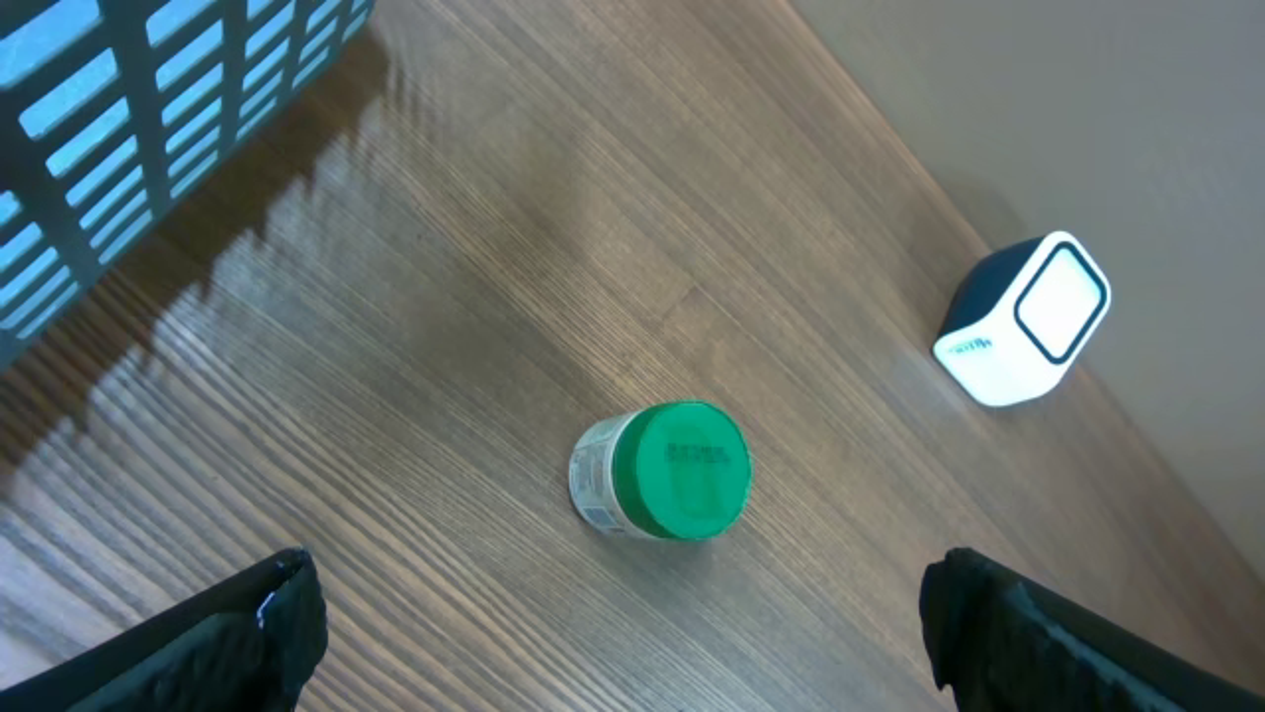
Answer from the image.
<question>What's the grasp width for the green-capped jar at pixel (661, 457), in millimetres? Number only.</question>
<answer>61</answer>
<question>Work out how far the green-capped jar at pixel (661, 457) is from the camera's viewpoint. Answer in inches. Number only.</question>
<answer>11.7</answer>
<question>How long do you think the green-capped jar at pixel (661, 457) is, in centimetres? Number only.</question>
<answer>9.8</answer>
